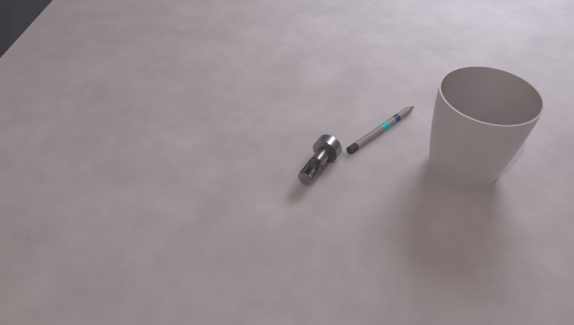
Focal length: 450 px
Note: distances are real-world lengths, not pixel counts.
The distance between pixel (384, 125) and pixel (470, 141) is 13 cm.
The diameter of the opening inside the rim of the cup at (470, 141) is 9 cm.
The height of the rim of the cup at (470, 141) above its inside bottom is 10 cm.
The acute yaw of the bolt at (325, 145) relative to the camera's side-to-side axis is 59°.
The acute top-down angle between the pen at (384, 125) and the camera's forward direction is 48°.
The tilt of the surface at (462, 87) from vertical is 4°.
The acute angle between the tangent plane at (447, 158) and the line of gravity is 8°.
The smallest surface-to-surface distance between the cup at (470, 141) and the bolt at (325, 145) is 10 cm.
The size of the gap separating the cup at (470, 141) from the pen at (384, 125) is 6 cm.
